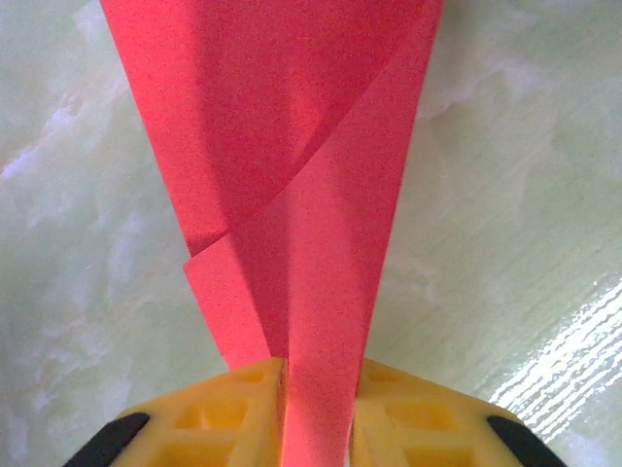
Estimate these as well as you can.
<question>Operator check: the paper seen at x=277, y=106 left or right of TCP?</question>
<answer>left</answer>
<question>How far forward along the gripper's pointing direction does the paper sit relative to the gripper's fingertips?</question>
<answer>2.0 inches</answer>
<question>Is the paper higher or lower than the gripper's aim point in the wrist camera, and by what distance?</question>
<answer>up: 2.0 inches</answer>
